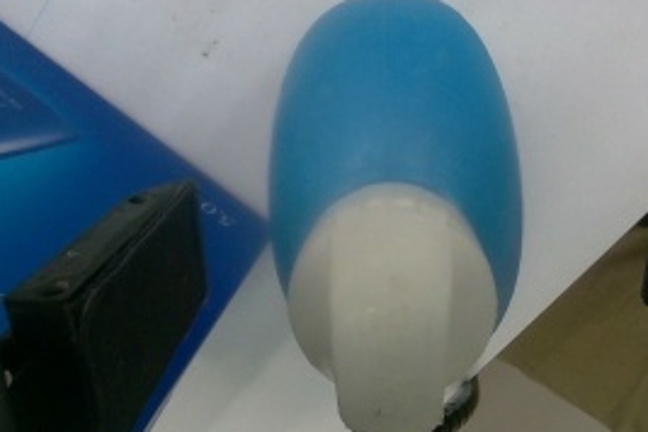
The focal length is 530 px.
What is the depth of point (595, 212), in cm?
25.9
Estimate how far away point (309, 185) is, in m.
0.092
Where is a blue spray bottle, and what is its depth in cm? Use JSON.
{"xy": [399, 183], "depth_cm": 8.5}
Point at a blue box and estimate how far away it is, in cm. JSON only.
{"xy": [1, 156], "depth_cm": 17.9}
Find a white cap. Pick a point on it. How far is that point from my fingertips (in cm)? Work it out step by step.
Where the fingertips would meet: at (416, 206), depth ≈ 11.4 cm
White cap: at (391, 285), depth ≈ 7.1 cm
Ahead = object depth − fingertip depth = 7.1 − 11.4 = -4.3 cm
Right of the fingertips ≈ -0.7 cm
Down from the fingertips ≈ 0.8 cm
Distance = √(ahead² + right² + down²) = √((-4.3)² + (-0.7)² + 0.8²) = 4.4 cm
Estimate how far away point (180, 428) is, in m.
0.304
